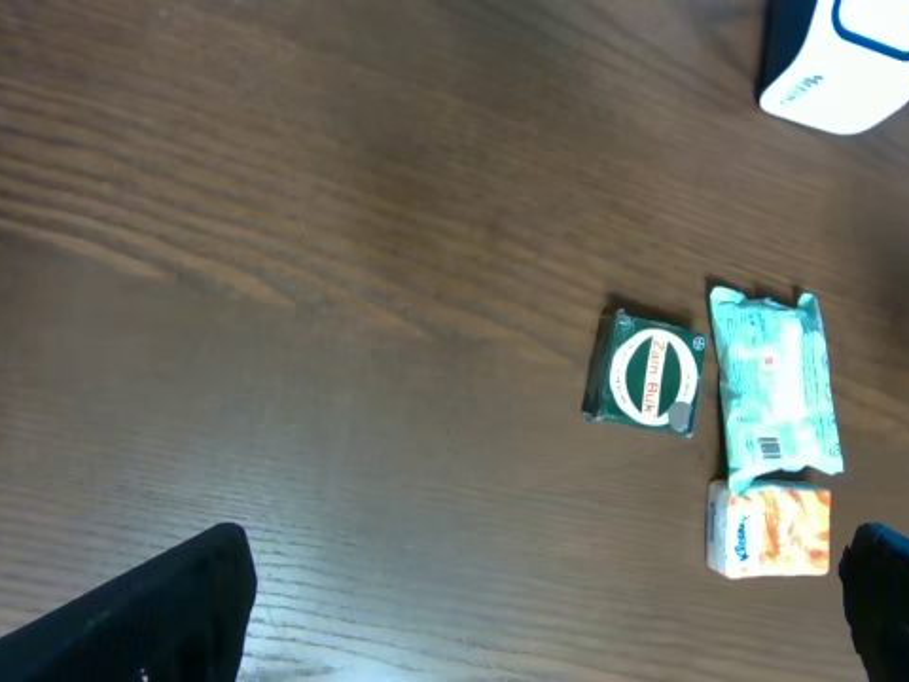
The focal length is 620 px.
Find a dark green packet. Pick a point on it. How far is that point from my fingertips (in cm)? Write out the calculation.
Where the fingertips would meet: at (537, 560), depth ≈ 9.5 cm
Dark green packet: at (648, 353), depth ≈ 35.8 cm
Forward = object depth − fingertip depth = 35.8 − 9.5 = 26.3 cm
Right of the fingertips ≈ 6.2 cm
Down from the fingertips ≈ -2.7 cm
Straight-line distance = √(forward² + right² + down²) = √(26.3² + 6.2² + (-2.7)²) = 27.2 cm
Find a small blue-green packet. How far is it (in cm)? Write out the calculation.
Pixel: (775, 387)
Opposite edges: (768, 300), (785, 470)
Size in the image = √((785 − 768)² + (470 − 300)²) = 171 px
Physical size ≈ 10.4 cm
Depth = focal length × physical size ÷ size in the image = 620 × 10.4 ÷ 171 = 37.7 cm
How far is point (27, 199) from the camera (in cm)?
29.3
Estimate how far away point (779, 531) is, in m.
0.376
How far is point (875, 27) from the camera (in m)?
0.363
